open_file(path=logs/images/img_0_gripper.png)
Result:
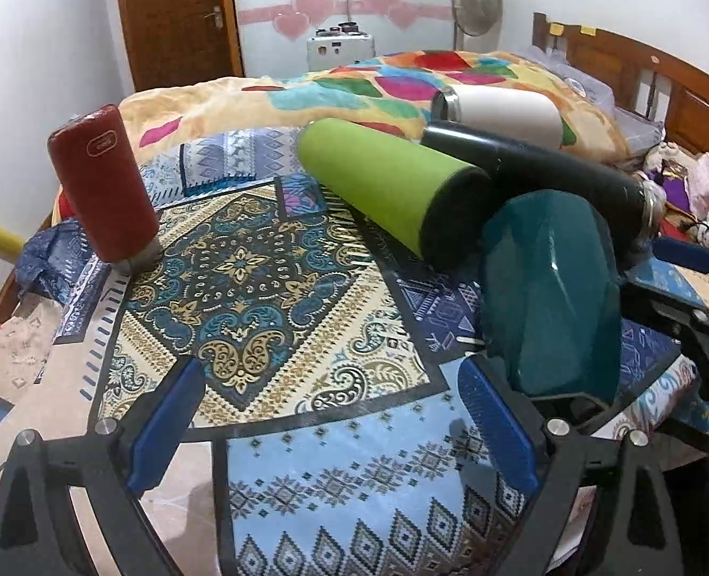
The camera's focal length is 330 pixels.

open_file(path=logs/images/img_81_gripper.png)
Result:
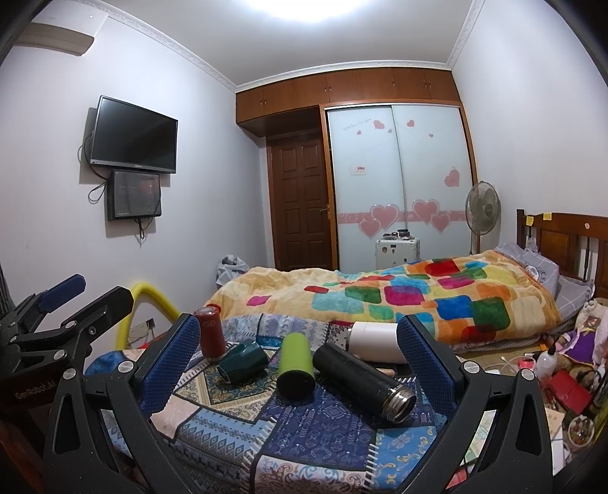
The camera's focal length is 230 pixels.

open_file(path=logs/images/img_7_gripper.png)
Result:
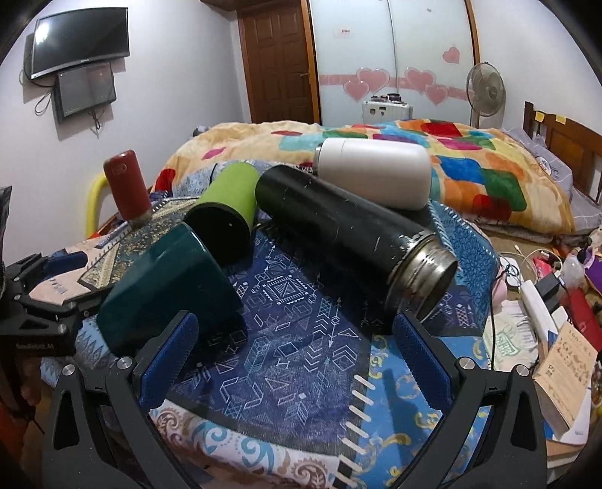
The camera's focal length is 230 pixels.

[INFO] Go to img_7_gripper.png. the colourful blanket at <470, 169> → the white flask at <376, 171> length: 53 cm
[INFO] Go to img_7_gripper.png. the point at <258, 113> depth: 247 cm
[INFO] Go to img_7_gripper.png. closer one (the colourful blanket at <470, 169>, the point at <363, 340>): The point at <363, 340>
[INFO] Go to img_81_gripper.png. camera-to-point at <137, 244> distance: 125 cm
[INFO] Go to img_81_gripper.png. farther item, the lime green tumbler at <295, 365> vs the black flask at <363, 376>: The lime green tumbler
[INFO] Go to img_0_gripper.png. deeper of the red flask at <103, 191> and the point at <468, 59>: The point at <468, 59>
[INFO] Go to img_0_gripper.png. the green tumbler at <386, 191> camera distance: 19 cm
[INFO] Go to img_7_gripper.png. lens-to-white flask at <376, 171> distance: 23 cm
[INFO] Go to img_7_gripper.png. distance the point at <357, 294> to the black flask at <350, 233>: 5 cm
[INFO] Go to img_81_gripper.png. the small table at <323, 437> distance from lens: 25 cm
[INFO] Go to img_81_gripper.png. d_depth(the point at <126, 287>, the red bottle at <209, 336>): 69 cm
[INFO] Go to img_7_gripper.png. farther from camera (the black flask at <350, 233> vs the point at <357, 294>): The point at <357, 294>
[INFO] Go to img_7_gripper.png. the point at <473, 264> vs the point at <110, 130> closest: The point at <473, 264>
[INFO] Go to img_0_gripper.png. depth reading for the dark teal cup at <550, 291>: 10 cm
